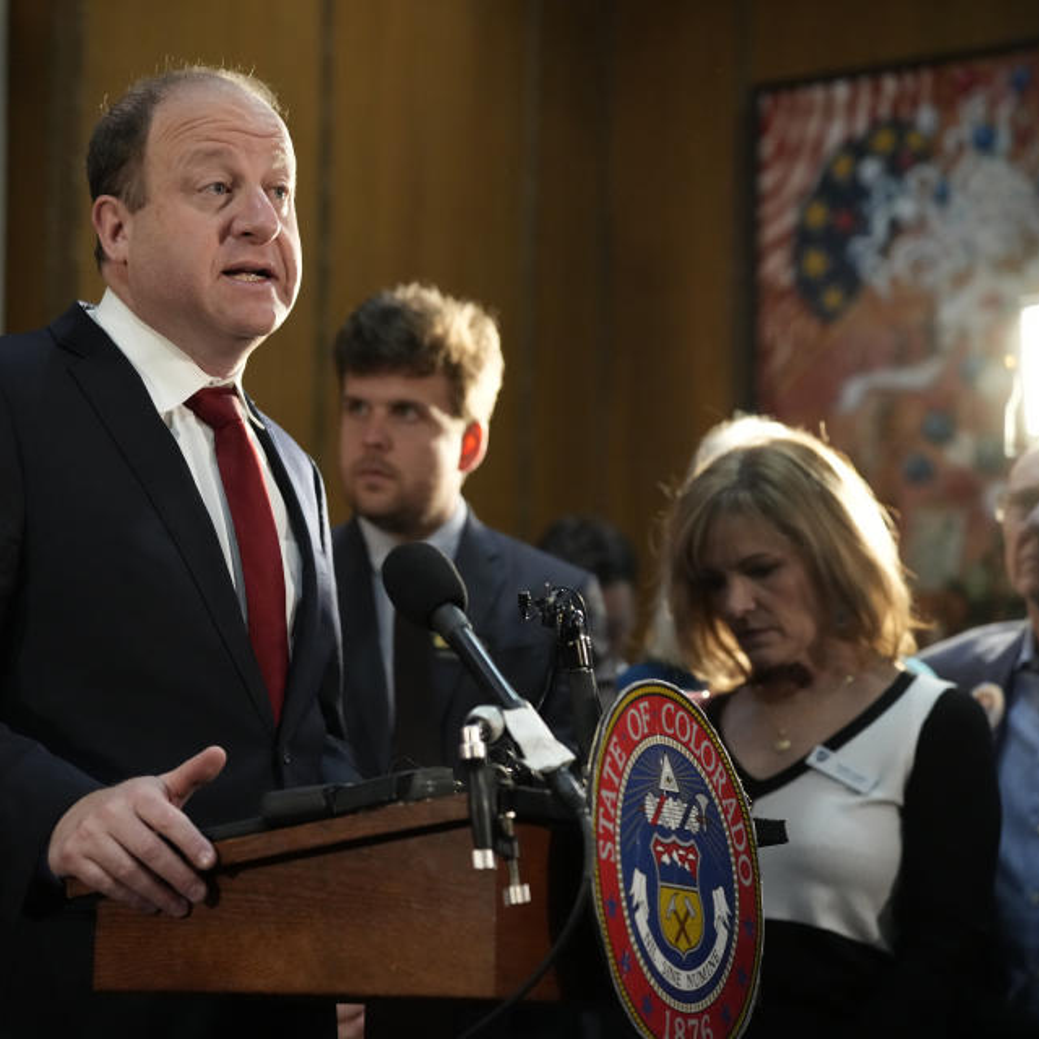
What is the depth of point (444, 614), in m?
1.512
